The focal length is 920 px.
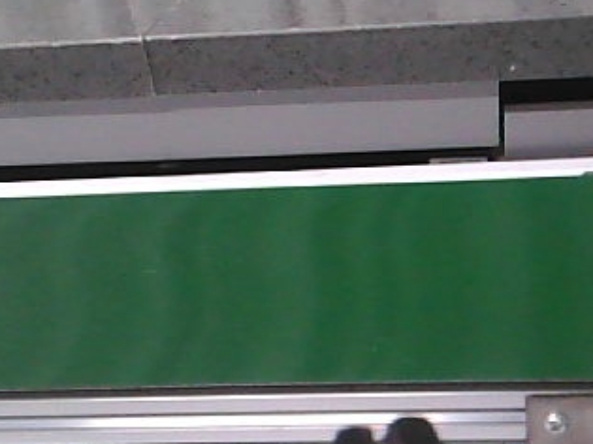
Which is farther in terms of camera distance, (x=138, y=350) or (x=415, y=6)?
(x=415, y=6)

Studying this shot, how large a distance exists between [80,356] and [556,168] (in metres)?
0.36

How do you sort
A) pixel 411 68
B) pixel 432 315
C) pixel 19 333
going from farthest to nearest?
pixel 411 68, pixel 19 333, pixel 432 315

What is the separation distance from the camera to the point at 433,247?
376 millimetres

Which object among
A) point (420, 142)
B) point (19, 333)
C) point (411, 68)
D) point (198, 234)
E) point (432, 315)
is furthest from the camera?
point (420, 142)

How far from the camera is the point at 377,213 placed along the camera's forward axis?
0.41 meters

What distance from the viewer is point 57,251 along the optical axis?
41.3 cm

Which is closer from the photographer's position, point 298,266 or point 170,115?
point 298,266

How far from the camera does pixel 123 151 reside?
64.9cm

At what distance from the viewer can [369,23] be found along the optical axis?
1.905ft

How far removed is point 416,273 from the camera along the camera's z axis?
36.0 centimetres

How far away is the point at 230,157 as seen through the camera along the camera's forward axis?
0.64 metres

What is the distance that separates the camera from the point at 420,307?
339 millimetres

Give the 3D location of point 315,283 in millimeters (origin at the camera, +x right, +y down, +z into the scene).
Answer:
(7, 24, 363)

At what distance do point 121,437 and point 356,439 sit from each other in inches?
9.10

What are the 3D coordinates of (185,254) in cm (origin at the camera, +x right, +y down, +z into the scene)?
(-4.6, 1.4, 39.5)

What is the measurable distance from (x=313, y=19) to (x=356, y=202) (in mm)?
220

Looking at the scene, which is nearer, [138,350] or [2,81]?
[138,350]

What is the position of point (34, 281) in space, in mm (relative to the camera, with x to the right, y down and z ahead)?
(-106, 24, 391)

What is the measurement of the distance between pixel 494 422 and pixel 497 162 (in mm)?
337

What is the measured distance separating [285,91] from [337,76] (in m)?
0.04

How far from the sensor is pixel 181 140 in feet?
2.10

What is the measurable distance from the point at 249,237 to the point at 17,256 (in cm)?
10.0
